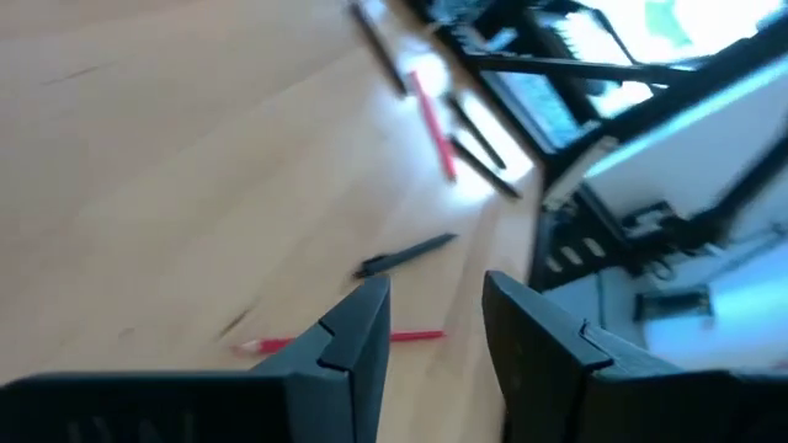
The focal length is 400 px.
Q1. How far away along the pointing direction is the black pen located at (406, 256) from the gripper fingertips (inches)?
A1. 8.6 in

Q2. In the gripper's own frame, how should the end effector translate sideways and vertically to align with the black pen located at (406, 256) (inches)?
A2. left by 0.1 in and down by 3.4 in

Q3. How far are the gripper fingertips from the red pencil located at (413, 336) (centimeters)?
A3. 21.5 cm

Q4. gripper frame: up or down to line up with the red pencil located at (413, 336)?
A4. down

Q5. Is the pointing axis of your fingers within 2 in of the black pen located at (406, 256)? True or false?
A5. false

